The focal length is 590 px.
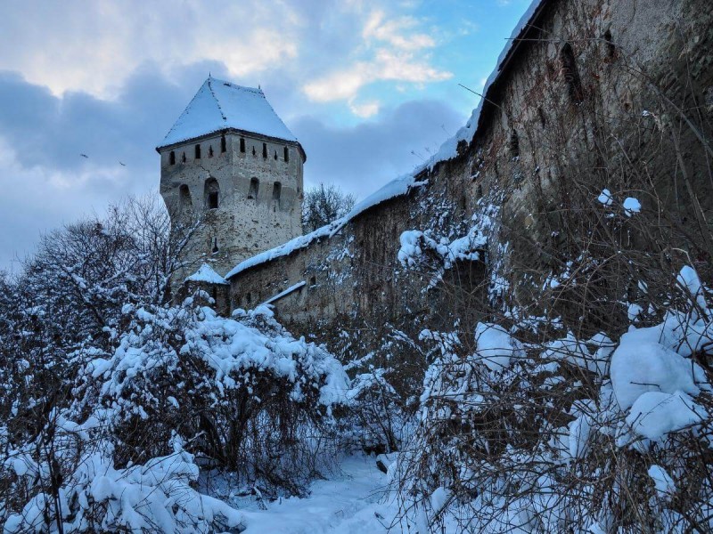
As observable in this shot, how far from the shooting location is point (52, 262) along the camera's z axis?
17125mm

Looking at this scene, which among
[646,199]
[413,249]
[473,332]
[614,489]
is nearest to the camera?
[614,489]

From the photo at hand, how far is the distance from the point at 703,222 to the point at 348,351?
9943 millimetres

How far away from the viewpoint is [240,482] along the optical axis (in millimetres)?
5598

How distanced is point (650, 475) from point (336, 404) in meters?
5.28

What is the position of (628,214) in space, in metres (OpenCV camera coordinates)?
(1.03, -0.20, 2.23)

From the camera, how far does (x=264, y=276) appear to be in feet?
51.7

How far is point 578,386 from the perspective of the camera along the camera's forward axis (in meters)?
1.93

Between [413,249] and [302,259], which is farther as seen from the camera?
[302,259]

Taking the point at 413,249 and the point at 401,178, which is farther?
the point at 401,178

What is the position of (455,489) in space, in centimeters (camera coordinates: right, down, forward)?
(40, 90, 238)

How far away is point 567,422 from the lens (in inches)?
82.6

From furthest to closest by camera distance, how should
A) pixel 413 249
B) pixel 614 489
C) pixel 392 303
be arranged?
pixel 392 303 → pixel 413 249 → pixel 614 489

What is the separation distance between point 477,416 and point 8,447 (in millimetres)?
2997

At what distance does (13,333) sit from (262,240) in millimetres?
10274

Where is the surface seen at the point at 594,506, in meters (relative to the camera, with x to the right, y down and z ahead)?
(0.68, 0.69, 1.69)

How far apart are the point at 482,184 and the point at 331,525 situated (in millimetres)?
5207

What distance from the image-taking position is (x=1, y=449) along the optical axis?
144 inches

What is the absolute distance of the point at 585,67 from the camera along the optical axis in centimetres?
580

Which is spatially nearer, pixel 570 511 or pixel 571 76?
pixel 570 511

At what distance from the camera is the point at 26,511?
283cm

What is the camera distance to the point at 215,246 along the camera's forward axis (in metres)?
21.5

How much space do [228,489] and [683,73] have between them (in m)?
5.10
